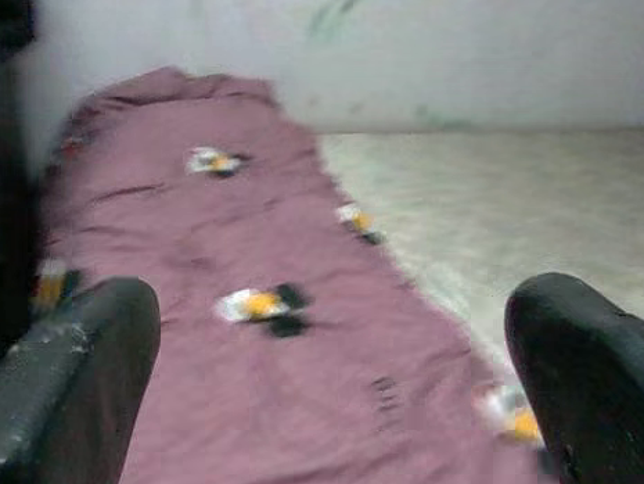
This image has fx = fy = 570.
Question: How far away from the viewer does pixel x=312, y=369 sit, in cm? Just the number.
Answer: 62.2

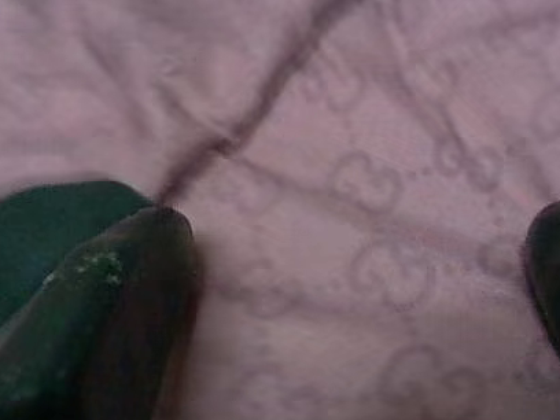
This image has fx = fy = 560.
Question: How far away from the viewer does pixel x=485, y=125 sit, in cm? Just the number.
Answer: 11.2

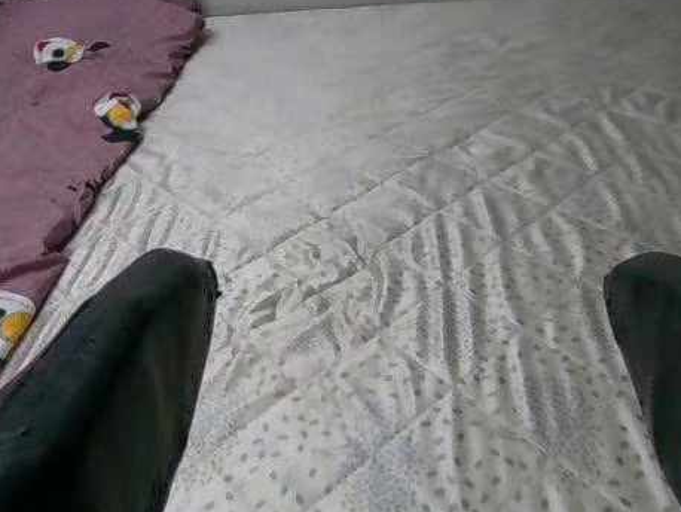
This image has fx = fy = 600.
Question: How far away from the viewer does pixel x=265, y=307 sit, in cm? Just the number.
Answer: 63.1

